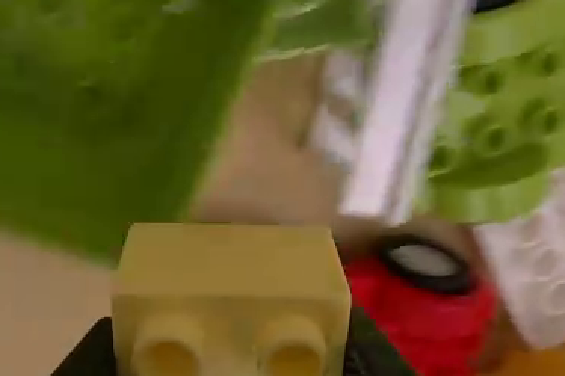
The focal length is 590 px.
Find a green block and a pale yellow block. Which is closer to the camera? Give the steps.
Green block: at (61, 33), depth ~ 13.5 cm
Pale yellow block: at (231, 313), depth ~ 7.7 cm
Compare the depths: 7.7 < 13.5
Answer: pale yellow block
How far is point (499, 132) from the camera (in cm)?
15.6
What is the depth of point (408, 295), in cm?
16.8
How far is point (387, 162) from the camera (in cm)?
13.3
